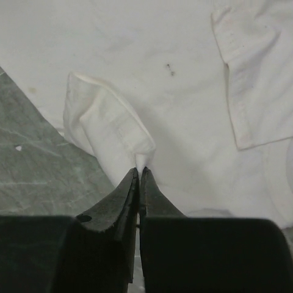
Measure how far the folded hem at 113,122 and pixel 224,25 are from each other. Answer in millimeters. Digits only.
188
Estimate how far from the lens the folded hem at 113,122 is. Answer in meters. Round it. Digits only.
0.21
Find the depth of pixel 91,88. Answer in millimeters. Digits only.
222
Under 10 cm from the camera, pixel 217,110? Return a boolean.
false
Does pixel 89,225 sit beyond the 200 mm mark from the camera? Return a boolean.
false
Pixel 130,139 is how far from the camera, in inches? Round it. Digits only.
8
